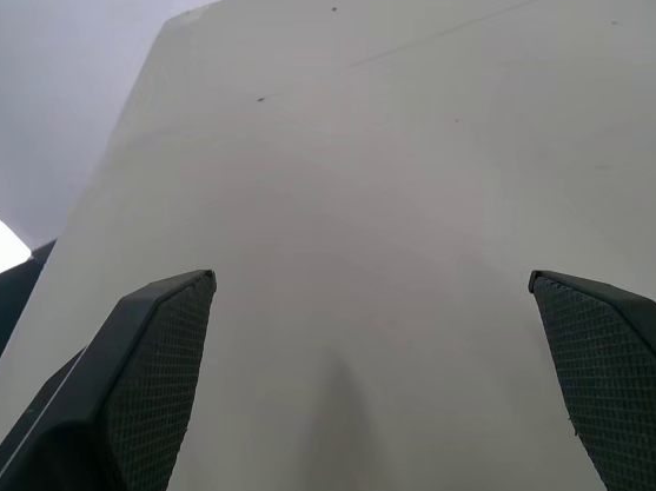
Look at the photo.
Operator: Would you say pixel (399, 422) lies more than 20 cm from where the camera is? Answer yes or no.
Robot: No
Operator: please estimate depth for pixel (496, 21)
Robot: Roughly 31 cm
Operator: Estimate the distance from the camera to pixel (147, 490).
Robot: Roughly 7 cm
Operator: How far is pixel (591, 396) from where the picture was taken?
Robot: Roughly 8 cm
